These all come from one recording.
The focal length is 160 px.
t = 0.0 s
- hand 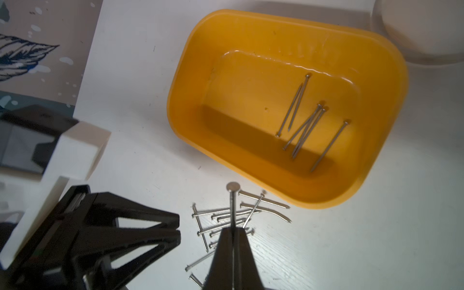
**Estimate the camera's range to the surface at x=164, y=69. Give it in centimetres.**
32.2 cm

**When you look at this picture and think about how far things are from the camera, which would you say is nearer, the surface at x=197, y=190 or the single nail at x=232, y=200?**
The single nail at x=232, y=200

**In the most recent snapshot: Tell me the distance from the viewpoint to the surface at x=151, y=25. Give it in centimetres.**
34.2 cm

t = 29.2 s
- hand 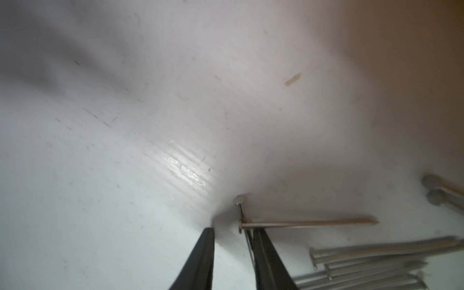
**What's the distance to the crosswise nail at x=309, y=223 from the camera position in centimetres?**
8.5 cm

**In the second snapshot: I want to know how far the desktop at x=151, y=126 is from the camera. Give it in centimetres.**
8.2 cm

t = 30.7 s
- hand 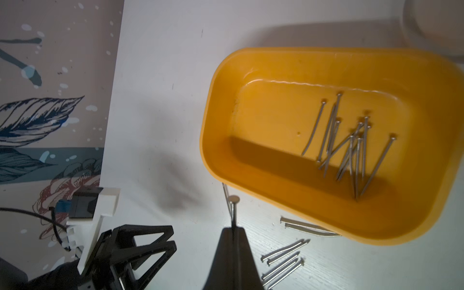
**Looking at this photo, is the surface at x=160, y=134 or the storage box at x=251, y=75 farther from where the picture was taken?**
The surface at x=160, y=134

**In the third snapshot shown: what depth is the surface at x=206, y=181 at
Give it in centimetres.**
30.4 cm

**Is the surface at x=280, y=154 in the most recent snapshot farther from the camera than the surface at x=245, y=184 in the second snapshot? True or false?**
True

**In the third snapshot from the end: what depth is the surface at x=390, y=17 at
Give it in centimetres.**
16.9 cm

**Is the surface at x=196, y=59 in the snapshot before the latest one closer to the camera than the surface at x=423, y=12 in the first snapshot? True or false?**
True

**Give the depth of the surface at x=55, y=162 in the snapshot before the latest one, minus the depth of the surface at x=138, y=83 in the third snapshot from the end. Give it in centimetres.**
-25.6 cm

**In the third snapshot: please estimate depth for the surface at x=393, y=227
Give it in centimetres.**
15.0 cm

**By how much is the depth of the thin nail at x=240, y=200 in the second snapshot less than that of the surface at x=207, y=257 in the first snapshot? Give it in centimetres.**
17.9 cm

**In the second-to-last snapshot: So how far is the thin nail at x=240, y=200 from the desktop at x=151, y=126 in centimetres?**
5.8 cm

